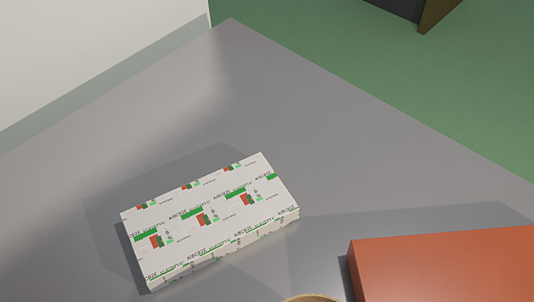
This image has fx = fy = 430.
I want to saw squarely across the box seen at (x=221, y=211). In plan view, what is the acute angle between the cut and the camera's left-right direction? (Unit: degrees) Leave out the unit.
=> 62
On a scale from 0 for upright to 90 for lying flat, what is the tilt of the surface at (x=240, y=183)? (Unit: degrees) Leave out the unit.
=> 90
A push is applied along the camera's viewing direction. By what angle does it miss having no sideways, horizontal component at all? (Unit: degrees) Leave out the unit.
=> 39
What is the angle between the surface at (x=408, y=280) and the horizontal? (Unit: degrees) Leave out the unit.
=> 0
